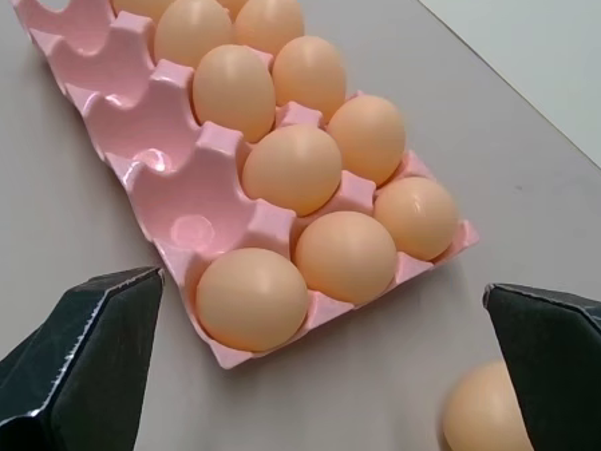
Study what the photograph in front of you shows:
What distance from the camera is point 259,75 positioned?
248mm

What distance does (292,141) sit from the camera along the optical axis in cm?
22.6

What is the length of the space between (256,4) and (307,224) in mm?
139

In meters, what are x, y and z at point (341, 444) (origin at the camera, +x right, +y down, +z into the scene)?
(0.015, 0.081, 0.191)

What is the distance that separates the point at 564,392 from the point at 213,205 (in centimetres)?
17.1

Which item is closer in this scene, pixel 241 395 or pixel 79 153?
pixel 241 395

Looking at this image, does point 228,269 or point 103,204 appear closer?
point 228,269

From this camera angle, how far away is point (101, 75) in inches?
10.58

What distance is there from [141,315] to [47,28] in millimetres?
252

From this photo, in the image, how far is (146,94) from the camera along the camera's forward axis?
0.247 m

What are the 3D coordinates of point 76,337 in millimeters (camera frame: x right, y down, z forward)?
(-28, 14, 64)

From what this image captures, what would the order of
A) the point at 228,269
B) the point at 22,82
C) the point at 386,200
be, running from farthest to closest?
the point at 22,82, the point at 386,200, the point at 228,269

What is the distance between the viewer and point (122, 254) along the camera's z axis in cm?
22.8

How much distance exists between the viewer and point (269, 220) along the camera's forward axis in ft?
0.702

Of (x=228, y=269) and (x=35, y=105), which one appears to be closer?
(x=228, y=269)

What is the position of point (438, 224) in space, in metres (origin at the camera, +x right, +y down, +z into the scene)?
(0.058, 0.000, 0.224)

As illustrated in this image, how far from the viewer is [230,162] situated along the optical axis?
0.228 meters

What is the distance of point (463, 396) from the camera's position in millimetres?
194

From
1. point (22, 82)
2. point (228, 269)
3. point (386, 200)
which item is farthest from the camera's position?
point (22, 82)

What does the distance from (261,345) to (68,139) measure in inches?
6.05

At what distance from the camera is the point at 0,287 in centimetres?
20.5

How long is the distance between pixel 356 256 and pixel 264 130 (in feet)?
0.276

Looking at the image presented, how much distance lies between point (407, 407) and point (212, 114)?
15.1 cm
